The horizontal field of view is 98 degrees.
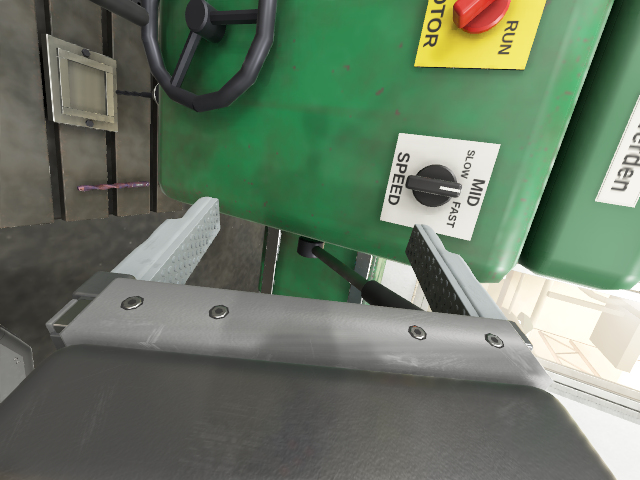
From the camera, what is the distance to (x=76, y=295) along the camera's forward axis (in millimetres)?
80

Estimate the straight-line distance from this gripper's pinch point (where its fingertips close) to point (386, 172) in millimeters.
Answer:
143

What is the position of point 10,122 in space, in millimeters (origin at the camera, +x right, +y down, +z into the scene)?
(-554, -210, 502)

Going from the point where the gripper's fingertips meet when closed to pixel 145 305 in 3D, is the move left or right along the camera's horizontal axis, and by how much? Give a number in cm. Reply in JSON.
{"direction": "left", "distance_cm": 4.0}

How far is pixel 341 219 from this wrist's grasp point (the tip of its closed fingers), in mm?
143

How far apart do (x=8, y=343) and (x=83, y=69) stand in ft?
2.645

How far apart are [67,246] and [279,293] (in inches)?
40.26

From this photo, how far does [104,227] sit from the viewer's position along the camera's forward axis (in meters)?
1.209

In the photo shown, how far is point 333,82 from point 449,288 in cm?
24.6

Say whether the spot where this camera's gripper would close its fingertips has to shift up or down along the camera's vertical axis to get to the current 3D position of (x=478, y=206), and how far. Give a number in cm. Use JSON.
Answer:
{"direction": "up", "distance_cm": 2.2}

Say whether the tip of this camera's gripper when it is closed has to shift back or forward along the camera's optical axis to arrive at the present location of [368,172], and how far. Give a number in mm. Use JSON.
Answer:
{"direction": "forward", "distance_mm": 120}

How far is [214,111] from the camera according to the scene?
346 mm

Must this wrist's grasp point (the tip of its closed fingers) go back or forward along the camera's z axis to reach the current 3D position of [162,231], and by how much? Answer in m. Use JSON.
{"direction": "back", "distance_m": 0.045}

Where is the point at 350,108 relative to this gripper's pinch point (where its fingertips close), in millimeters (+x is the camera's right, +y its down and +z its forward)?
(32, -123, 115)

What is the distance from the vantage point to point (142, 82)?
26.95 inches

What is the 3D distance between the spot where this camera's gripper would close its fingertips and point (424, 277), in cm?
6.5

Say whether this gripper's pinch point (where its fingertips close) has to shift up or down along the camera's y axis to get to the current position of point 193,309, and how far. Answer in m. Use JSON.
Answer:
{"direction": "down", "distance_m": 0.025}

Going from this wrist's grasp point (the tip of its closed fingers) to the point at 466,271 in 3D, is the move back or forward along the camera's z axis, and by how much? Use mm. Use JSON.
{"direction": "back", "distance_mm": 39}

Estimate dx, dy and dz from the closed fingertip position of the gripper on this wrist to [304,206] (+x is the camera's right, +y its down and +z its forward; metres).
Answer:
(-0.016, -0.030, 0.156)

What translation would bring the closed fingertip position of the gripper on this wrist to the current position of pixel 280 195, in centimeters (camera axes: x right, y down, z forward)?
(-4.4, -4.4, 16.6)
